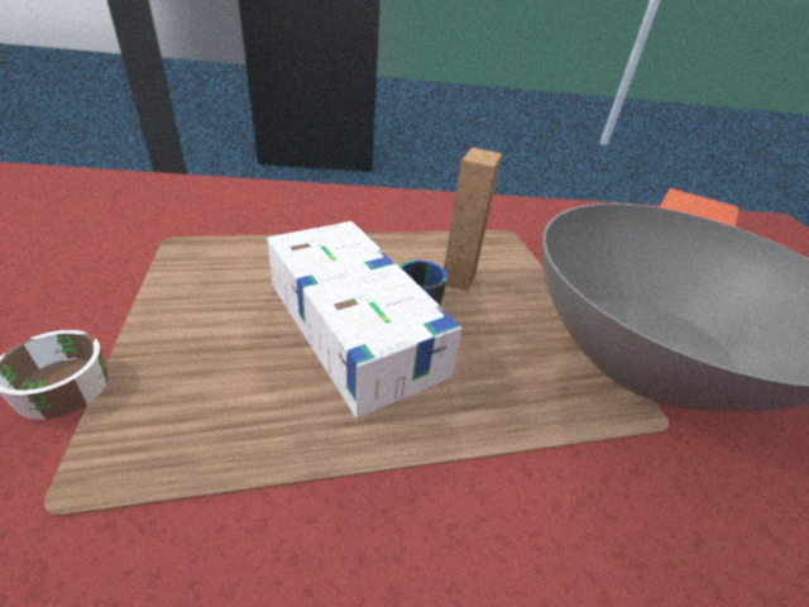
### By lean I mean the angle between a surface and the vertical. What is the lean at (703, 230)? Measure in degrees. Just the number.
15

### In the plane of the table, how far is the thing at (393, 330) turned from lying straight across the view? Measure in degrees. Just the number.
58

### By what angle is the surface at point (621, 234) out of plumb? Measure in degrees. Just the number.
27

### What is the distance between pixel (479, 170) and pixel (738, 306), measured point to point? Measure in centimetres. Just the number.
20.5

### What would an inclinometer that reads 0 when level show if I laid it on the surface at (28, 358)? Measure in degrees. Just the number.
85

